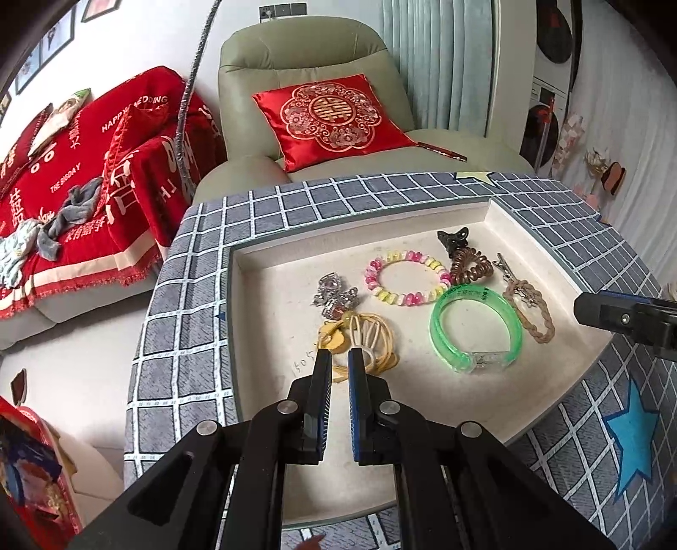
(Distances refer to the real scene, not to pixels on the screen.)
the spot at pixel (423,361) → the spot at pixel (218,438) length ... 14.0 centimetres
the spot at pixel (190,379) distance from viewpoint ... 16.5 centimetres
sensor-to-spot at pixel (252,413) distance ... 13.5 centimetres
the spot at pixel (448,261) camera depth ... 23.1 centimetres
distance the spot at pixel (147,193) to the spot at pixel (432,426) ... 76.2 centimetres
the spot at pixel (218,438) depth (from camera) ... 6.2 centimetres
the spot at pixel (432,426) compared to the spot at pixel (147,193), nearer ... The spot at pixel (432,426)
